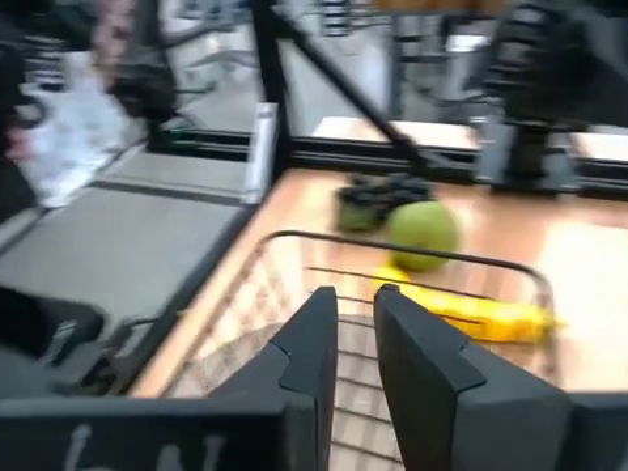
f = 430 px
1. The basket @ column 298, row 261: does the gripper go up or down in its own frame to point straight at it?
down
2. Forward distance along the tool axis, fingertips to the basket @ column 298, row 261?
38.3cm
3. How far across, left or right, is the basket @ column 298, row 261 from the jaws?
4.0cm left
